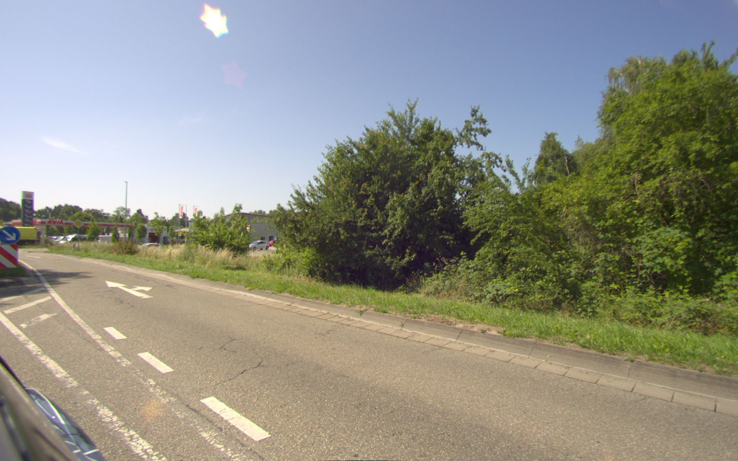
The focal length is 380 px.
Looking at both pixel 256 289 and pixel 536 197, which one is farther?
pixel 536 197

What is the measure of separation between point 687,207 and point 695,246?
8.28ft

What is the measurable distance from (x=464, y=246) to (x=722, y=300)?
21.6ft

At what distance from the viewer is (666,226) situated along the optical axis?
789cm

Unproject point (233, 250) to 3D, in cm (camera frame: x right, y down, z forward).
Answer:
(-849, 135, 2504)

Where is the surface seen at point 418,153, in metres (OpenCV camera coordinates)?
(1.93, -2.55, 13.33)

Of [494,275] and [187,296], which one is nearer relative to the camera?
[494,275]

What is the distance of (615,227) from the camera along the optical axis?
26.2 feet

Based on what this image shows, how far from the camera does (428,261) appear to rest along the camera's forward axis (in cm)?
1200

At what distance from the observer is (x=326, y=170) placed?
12.6 metres

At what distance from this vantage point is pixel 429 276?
1132 centimetres

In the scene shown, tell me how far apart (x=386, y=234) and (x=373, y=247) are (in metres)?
1.04

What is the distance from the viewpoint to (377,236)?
12026 mm

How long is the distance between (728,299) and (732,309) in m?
0.50

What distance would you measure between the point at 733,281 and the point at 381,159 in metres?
8.60

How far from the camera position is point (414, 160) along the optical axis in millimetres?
13159

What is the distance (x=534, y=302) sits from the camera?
26.2 ft

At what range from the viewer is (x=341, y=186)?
12149 mm

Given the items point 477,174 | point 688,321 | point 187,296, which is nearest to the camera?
point 688,321

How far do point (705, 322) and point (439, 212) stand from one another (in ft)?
22.1

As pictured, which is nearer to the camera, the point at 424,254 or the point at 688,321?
the point at 688,321

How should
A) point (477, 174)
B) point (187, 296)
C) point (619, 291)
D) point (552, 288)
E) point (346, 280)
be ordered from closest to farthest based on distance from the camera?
1. point (552, 288)
2. point (619, 291)
3. point (187, 296)
4. point (477, 174)
5. point (346, 280)

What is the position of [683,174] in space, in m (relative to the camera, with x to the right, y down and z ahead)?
(6.48, -1.07, 7.77)
